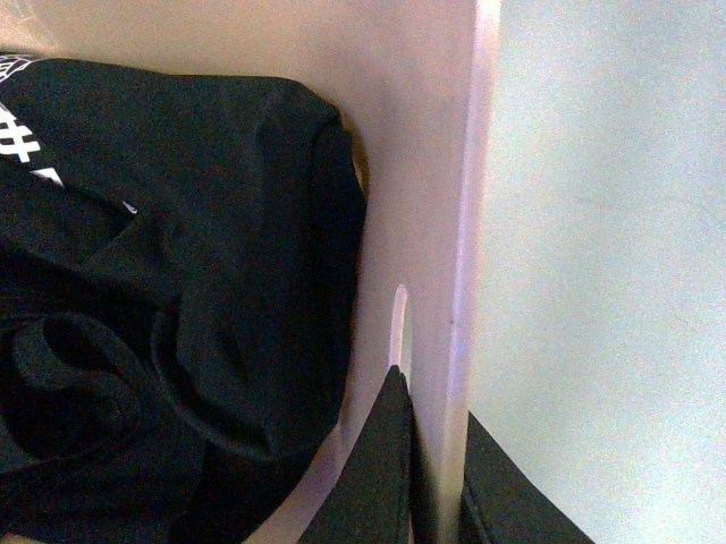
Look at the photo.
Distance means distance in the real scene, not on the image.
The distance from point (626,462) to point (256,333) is 0.32 m.
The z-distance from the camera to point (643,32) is 0.35 m.
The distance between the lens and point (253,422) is 0.21 m.
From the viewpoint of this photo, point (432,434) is 0.07 m away.
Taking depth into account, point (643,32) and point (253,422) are 0.40 m apart.
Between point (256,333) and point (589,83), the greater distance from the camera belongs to point (589,83).
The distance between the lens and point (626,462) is 0.36 m.
